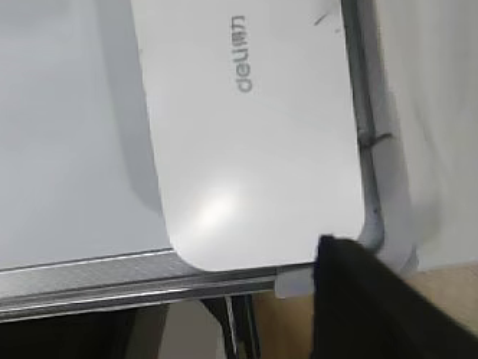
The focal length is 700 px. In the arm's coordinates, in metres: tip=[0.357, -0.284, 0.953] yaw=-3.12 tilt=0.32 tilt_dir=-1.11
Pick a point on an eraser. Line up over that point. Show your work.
Eraser: at (241, 49)
Where the gripper would land: (181, 178)
Gap right in the picture: about 0.018 m
Gap up in the picture: about 0.039 m
Picture right, in the arm's axes = (cos(yaw), sin(yaw)) = (cos(-3.12), sin(-3.12)) = (-1.000, -0.022)
Picture up, in the arm's axes = (-sin(yaw), cos(yaw)) = (0.022, -1.000)
Move = gap right * picture right + gap up * picture up = 0.018 * (-1.000, -0.022) + 0.039 * (0.022, -1.000) = (-0.017, -0.039) m
Goal = tip + move = (0.357, -0.284) + (-0.017, -0.039) = (0.340, -0.323) m
Length of the move = sqrt((-0.017)^2 + (-0.039)^2) = 0.043 m
Already lined up (within 0.02 m)? 0.043 >= 0.02, so no
